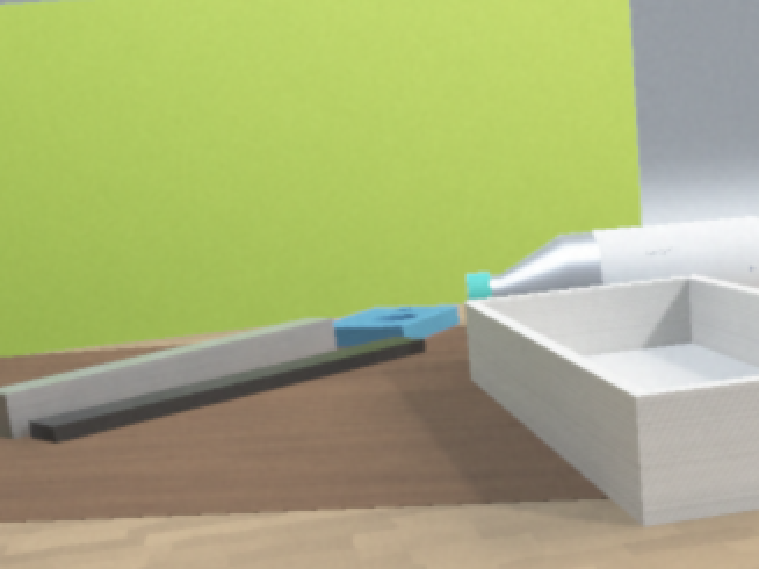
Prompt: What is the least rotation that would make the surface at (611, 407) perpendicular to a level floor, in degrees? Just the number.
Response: 0

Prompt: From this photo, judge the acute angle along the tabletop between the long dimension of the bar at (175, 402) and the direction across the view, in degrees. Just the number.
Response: 41

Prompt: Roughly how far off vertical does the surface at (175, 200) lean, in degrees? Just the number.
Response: 0

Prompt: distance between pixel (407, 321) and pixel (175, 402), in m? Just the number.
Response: 0.20

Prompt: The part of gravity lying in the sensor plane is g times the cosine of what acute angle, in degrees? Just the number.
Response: 6

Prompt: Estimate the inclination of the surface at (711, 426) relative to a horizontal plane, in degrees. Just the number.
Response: 90

